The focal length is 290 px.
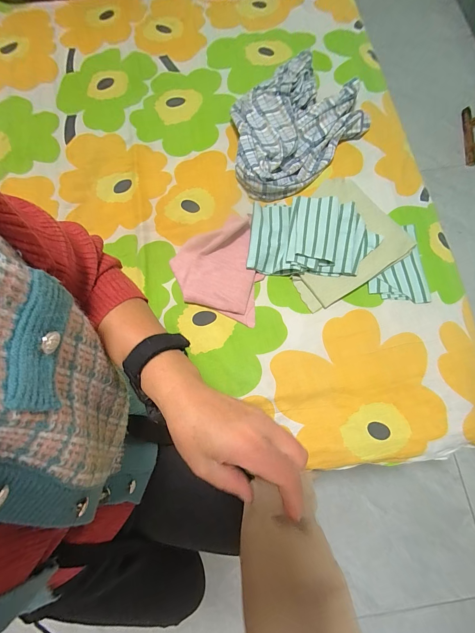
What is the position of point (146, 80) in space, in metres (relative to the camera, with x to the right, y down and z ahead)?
(-0.270, -0.697, 0.866)

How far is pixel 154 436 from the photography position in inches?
17.80

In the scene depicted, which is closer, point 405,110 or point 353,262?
point 353,262

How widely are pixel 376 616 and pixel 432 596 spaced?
201 millimetres

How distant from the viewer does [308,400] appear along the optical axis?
59.9 cm

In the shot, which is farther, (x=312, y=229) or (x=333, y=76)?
(x=333, y=76)

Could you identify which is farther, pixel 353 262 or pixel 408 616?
pixel 408 616

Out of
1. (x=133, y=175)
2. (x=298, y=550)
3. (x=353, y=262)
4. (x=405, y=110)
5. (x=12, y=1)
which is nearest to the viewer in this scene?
(x=298, y=550)

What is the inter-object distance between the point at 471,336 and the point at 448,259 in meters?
0.186

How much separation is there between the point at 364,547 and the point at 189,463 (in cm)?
114.3

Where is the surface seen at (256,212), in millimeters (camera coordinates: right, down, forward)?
(45, -248, 700)

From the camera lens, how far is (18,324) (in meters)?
0.193

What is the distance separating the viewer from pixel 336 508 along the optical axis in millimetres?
1021

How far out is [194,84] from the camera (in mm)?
840

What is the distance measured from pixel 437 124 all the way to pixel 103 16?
1.464m

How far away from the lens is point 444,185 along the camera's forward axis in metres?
1.350

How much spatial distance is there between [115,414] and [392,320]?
57.6cm

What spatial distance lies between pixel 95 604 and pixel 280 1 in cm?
149.8

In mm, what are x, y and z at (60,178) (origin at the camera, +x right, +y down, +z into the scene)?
(-462, -359, 761)

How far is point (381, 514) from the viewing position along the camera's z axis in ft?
3.349

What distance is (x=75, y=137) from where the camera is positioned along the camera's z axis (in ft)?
2.631

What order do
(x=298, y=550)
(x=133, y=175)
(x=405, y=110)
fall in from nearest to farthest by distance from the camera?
1. (x=298, y=550)
2. (x=133, y=175)
3. (x=405, y=110)

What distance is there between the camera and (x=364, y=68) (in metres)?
0.831
